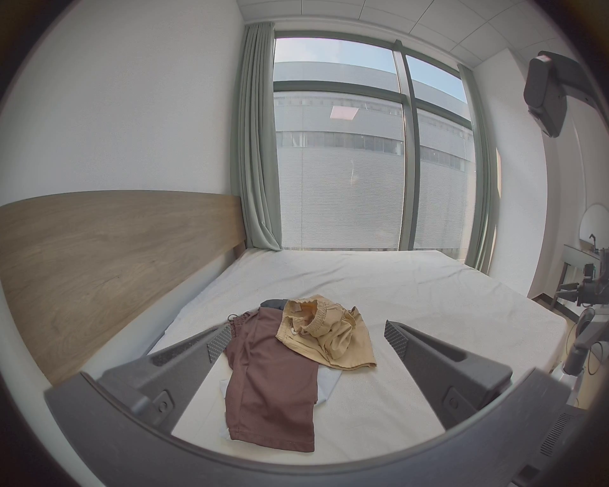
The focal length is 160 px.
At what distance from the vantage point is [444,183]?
139.6 centimetres

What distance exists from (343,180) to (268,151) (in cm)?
73.8

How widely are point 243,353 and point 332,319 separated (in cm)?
25.7

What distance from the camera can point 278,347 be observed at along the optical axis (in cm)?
39.2

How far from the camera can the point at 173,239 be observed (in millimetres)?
574

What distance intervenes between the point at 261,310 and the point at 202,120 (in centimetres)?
108.1

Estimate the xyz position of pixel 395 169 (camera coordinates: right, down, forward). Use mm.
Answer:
(940, -772, 1480)

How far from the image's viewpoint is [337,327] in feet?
1.503

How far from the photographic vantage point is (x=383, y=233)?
5.328 feet

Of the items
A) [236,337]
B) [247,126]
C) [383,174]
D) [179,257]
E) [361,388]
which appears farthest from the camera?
[383,174]

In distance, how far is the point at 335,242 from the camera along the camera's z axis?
1.622 meters

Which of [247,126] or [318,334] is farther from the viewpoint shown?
[247,126]

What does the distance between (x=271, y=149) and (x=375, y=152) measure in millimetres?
1019

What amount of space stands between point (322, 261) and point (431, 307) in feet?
2.547

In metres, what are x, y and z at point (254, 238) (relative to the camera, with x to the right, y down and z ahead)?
(-0.425, -0.043, 1.375)

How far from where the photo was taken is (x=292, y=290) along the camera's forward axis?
0.774m

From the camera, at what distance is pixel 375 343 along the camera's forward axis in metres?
0.456

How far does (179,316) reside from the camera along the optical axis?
0.509m

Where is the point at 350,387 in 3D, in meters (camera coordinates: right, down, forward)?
(0.115, 0.357, 0.318)

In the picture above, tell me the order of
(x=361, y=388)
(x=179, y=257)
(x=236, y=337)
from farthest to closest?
(x=179, y=257)
(x=236, y=337)
(x=361, y=388)

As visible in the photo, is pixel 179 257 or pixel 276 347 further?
pixel 179 257

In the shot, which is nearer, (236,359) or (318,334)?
(236,359)

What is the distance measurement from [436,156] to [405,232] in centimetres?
92.4
